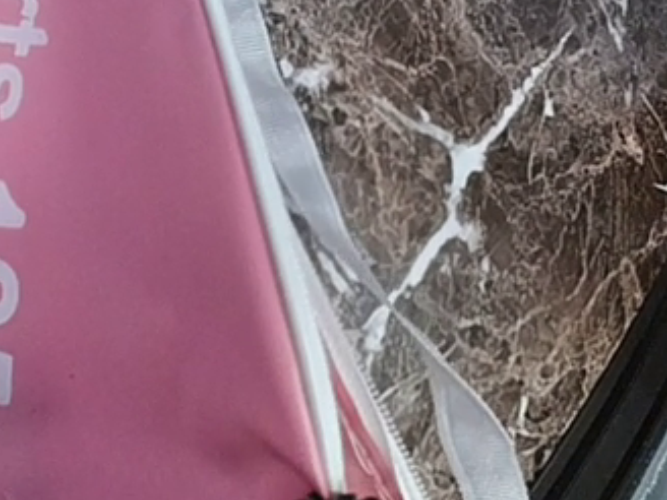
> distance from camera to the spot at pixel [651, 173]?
Depth: 31.5 cm.
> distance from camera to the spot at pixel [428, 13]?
Depth: 24.6 cm.
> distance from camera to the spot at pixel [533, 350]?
Depth: 25.7 cm.
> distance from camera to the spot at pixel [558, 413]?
Depth: 26.1 cm.
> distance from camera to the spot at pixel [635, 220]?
Depth: 30.3 cm.
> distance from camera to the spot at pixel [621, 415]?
Depth: 28.2 cm.
